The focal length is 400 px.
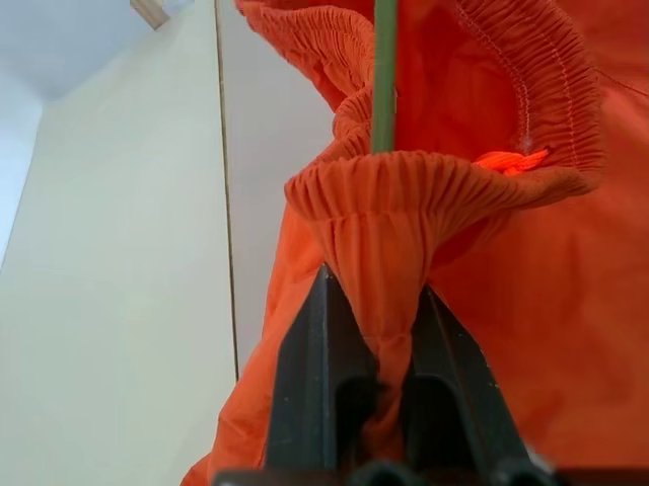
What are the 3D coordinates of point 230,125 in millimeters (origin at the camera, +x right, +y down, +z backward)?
(-106, -135, -460)

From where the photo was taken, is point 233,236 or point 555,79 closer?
point 555,79

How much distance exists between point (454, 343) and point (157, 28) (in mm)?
780

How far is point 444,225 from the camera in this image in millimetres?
66

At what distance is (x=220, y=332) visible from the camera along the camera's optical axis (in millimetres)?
345

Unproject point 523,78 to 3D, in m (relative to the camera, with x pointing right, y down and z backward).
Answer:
(0.053, -0.044, -0.106)

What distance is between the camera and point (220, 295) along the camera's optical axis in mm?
362

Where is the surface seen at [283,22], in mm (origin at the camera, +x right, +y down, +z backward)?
(-12, -68, -123)

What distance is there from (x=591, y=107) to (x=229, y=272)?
317 mm

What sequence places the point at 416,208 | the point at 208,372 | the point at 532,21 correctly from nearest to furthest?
1. the point at 416,208
2. the point at 532,21
3. the point at 208,372

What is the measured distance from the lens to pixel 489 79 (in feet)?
0.37

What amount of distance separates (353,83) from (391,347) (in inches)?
3.27

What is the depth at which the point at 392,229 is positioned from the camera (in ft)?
0.20

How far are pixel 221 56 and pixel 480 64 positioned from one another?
0.50 metres

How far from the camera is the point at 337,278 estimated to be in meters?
0.07

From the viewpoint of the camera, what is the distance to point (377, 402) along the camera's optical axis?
6.2cm

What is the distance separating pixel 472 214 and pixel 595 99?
58 mm

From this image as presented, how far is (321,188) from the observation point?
63 millimetres

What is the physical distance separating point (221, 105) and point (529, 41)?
0.44 meters

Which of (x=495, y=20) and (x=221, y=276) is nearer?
(x=495, y=20)

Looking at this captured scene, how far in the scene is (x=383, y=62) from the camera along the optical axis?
74 millimetres

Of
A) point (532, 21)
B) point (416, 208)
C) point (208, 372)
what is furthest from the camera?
point (208, 372)

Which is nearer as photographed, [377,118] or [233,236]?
[377,118]
